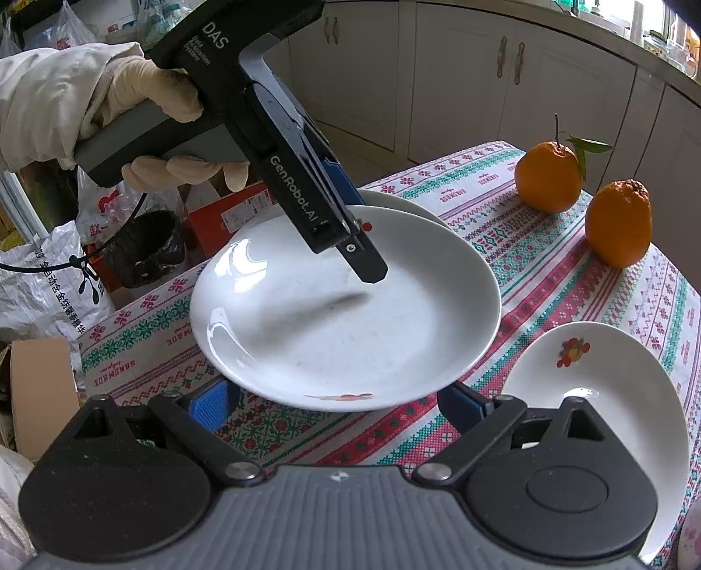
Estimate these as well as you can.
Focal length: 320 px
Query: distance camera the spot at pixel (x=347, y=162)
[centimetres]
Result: Depth: 144.1 centimetres.
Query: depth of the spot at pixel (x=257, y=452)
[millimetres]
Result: The depth is 171 millimetres.
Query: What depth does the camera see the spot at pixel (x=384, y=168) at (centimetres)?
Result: Estimated at 138.9 centimetres.
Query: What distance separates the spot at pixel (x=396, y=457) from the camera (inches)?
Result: 6.6 inches, roughly.
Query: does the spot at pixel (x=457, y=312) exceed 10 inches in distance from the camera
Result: No
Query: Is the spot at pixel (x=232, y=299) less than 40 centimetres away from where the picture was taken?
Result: Yes
